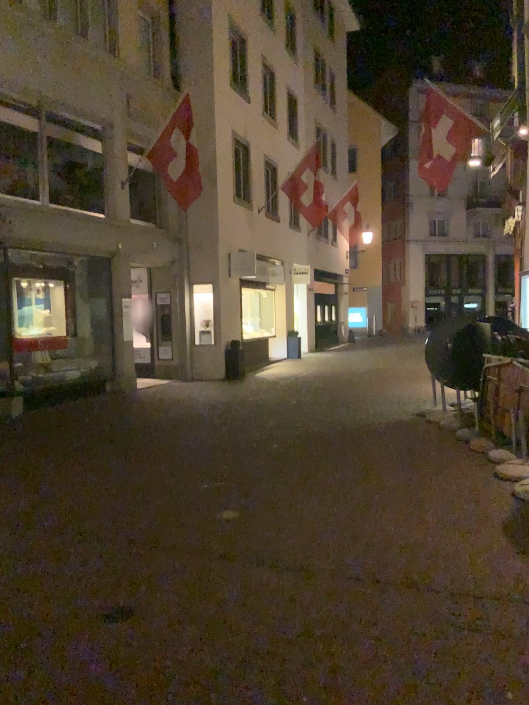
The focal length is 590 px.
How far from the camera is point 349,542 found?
3.64m

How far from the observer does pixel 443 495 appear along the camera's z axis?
4297mm

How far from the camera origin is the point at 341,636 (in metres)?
2.66

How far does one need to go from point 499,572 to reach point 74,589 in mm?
2338

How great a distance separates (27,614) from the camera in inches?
124

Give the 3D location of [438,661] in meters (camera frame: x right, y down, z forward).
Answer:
(0.72, 1.30, 2.41)

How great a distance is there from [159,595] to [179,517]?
3.85 ft

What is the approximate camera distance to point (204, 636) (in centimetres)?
277

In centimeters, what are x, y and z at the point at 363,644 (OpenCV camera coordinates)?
(44, 131, 258)

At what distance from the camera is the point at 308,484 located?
4.85m

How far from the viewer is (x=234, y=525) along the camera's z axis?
4.11m

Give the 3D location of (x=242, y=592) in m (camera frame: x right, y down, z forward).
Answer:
(-0.11, 1.32, 3.15)

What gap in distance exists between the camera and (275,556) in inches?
140

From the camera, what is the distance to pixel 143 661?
2627 mm
